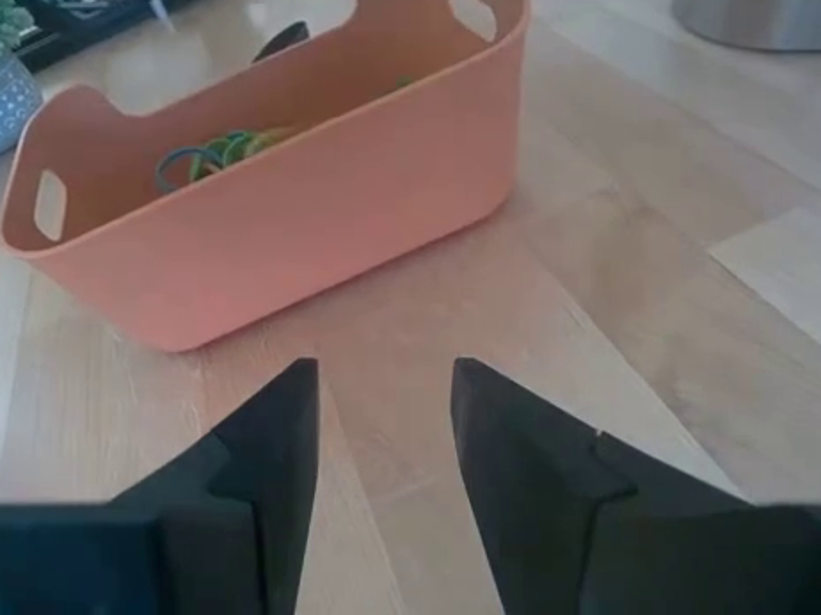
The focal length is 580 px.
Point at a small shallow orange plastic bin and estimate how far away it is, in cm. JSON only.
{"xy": [191, 260], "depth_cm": 20.7}
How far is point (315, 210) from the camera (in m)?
0.208
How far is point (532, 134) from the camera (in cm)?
27.7
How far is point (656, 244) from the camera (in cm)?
21.2
